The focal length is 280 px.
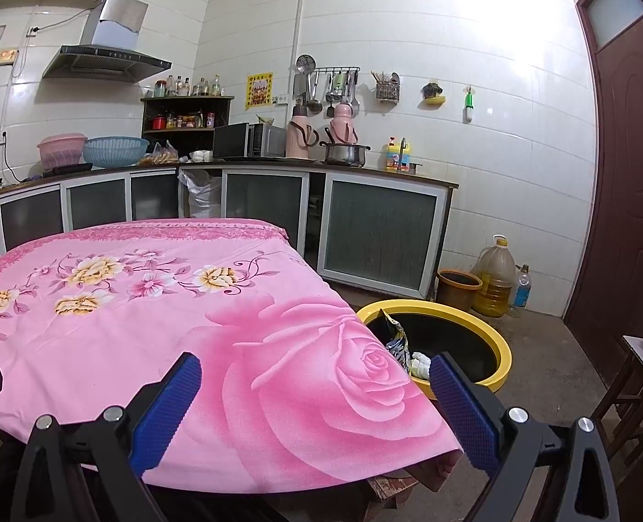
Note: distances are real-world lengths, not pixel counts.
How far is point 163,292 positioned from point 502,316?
6.194ft

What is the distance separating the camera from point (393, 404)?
0.215m

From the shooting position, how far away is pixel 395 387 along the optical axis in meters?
0.235

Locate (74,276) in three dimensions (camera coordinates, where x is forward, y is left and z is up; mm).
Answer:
(369, 448, -21)

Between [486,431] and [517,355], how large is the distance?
1519mm

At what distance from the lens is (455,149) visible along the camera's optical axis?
163.7 centimetres

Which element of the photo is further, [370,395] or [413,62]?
[413,62]

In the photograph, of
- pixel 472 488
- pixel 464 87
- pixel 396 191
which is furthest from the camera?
pixel 464 87

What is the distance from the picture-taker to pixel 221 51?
6.640ft

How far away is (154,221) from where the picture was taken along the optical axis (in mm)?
781

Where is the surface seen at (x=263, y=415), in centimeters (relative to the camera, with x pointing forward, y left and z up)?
(18.9, 4.4, -11.7)

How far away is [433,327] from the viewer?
525mm

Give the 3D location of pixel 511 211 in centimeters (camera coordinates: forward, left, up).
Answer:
(159.1, -128.8, 35.1)

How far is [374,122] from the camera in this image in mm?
1788

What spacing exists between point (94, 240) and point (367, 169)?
1198 mm

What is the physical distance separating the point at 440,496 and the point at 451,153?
1852mm

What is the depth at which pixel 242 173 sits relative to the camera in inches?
64.80

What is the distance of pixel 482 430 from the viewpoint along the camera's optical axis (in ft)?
0.210

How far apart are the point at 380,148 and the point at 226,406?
192.5 cm

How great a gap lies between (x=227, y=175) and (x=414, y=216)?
3.799 feet

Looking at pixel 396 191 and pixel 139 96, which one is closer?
pixel 396 191

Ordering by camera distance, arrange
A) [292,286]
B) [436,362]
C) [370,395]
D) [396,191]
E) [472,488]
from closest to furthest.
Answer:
[436,362] → [370,395] → [292,286] → [472,488] → [396,191]

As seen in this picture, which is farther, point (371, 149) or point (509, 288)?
point (371, 149)
